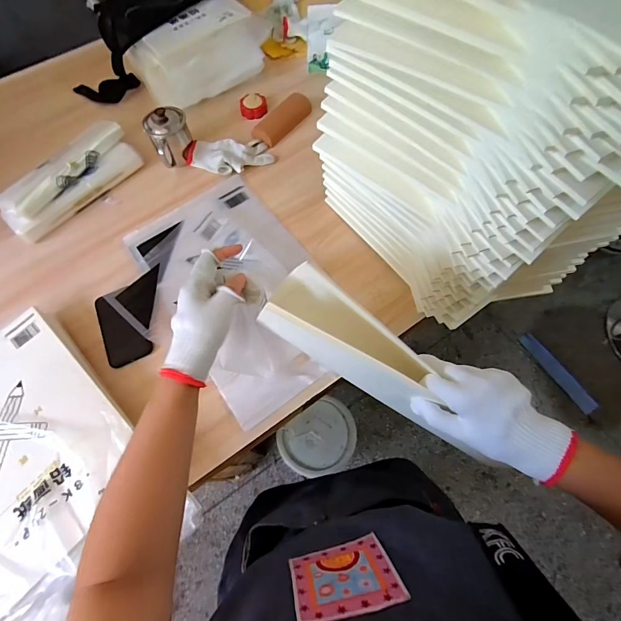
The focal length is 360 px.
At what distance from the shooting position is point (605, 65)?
26.4 cm

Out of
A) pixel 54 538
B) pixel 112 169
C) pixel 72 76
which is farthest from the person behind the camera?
pixel 72 76

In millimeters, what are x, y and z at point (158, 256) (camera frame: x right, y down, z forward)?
(-301, -107, 708)

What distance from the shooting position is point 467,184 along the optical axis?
0.421m

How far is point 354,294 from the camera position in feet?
2.195

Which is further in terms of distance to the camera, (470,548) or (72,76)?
(72,76)

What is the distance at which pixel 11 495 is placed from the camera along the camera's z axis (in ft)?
1.630

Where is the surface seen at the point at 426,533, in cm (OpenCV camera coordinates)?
(9.7, 18.8, 30.0)

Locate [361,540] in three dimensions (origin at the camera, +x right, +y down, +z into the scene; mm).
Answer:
(47, 209, 324)

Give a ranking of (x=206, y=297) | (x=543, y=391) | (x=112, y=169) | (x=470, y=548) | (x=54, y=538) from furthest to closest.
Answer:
(x=543, y=391)
(x=112, y=169)
(x=54, y=538)
(x=206, y=297)
(x=470, y=548)

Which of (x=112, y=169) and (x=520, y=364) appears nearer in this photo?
(x=112, y=169)

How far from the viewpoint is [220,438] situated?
1.857 ft

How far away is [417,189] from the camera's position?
0.499 m

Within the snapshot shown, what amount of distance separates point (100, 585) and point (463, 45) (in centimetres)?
59.4

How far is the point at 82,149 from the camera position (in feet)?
2.462

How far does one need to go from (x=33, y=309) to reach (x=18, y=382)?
0.126 meters

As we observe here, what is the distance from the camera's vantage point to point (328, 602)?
0.258m

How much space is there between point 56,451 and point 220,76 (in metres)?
0.855

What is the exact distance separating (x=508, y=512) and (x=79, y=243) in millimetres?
1488

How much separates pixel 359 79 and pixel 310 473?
3.295 ft

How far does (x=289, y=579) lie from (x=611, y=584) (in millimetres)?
1355

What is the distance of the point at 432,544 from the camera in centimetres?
28.8

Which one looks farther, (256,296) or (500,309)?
(500,309)
